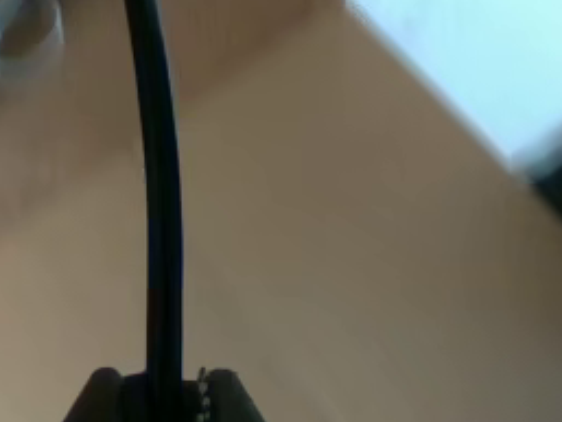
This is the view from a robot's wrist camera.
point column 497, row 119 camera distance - 101.2 cm
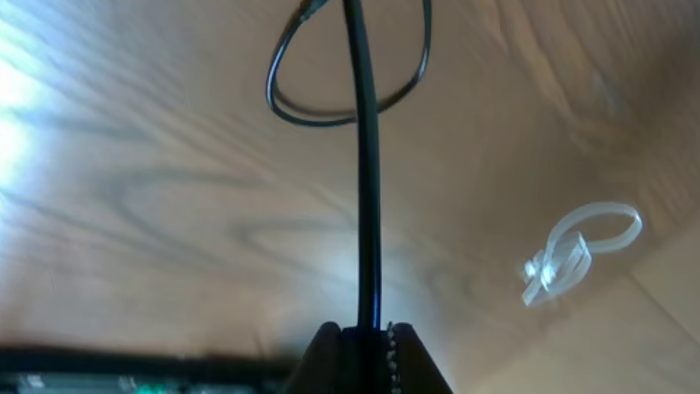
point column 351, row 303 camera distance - 47.7 cm
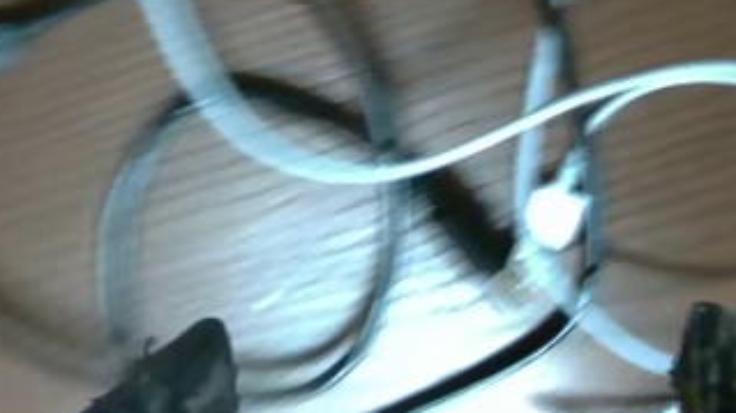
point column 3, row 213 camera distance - 20.1 cm
